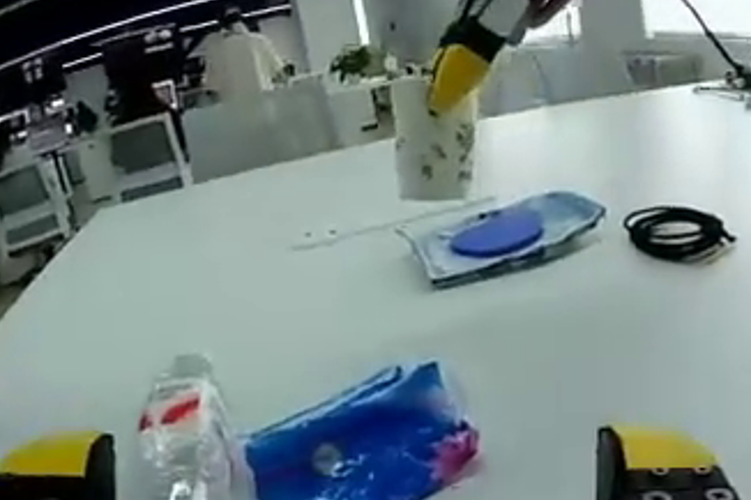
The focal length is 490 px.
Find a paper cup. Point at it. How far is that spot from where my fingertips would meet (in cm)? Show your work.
Where the fingertips would meet: pixel (348, 410), depth ≈ 12.4 cm
Paper cup: pixel (436, 146), depth ≈ 33.3 cm
Ahead = object depth − fingertip depth = 33.3 − 12.4 = 20.9 cm
Right of the fingertips ≈ 5.7 cm
Down from the fingertips ≈ -10.3 cm
Distance = √(ahead² + right² + down²) = √(20.9² + 5.7² + (-10.3)²) = 24.0 cm
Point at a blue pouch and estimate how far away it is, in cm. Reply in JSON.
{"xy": [353, 459], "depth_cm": 25.6}
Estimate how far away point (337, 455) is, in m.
0.26
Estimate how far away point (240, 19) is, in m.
2.79
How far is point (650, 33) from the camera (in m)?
2.39
